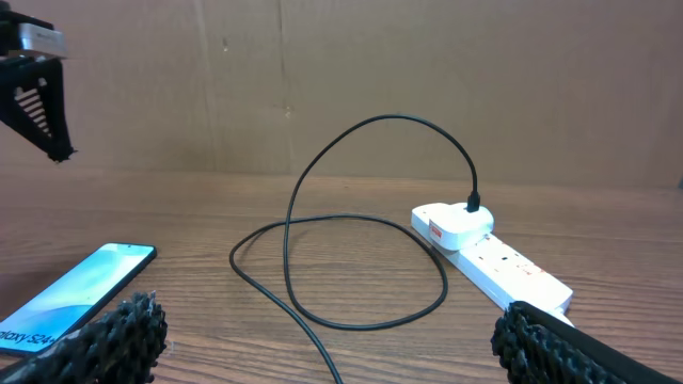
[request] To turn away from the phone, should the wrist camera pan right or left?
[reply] right
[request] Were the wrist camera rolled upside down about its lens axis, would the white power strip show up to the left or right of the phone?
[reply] left
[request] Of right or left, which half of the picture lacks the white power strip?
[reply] left
